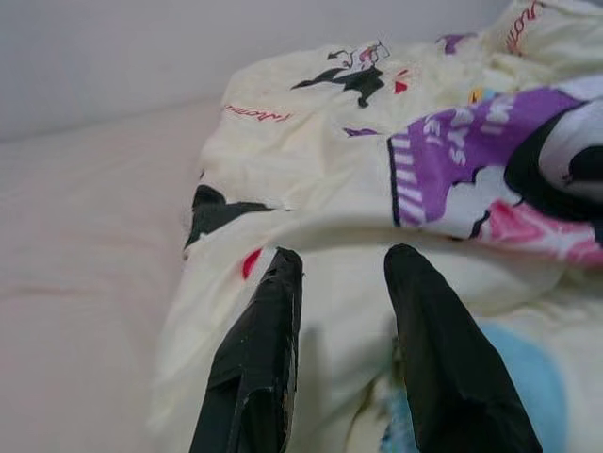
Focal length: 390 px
If I'm looking through this camera, how far away is pixel column 448, row 73? No need to be exact. -> 0.50 m
I'd like the distance from the camera to pixel column 85, row 338. No need to be exact. -> 0.31 m
Along the viewing direction, how far away is pixel column 249, row 106? No need to be exact. -> 0.53 m
is pixel column 462, row 243 closer than 0.26 m to the camera -> yes
What's the z-distance of pixel column 69, row 140 from the camera? No need to be exact. -> 0.80 m
Quick sanity check: pixel column 33, row 247 more than 1 m out from the camera? -> no
Give the depth of pixel column 261, row 367 relative to the camera. No need to be exact. -> 0.06 m
Any idea how far pixel column 462, row 243 is from pixel column 33, row 247? No need to be exact. -> 0.47 m
